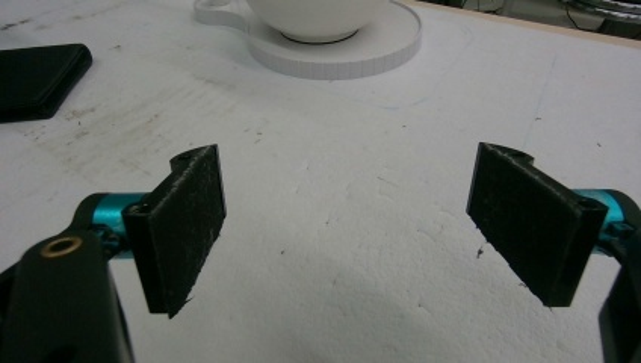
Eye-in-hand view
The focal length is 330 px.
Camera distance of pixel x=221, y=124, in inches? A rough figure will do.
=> 9 inches
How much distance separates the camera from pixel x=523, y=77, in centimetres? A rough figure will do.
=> 26 centimetres
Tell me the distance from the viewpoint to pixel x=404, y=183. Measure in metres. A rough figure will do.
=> 0.18 metres
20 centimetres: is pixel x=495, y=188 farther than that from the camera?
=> nope
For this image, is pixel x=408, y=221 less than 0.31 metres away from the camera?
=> yep
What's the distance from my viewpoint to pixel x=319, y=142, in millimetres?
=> 211 millimetres
